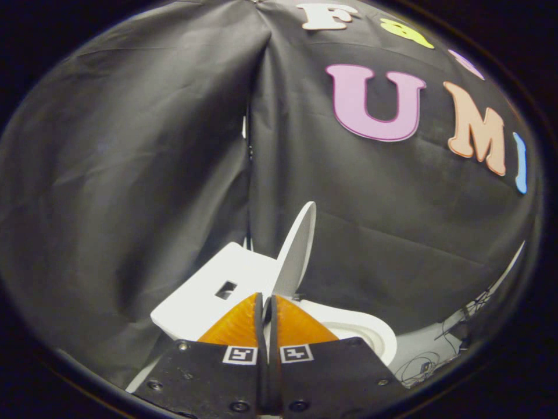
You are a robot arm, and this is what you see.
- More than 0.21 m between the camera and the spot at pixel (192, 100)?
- yes
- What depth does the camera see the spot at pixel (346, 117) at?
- 0.526 m
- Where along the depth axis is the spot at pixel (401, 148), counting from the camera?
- 0.490 m
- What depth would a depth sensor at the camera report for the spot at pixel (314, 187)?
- 0.651 m
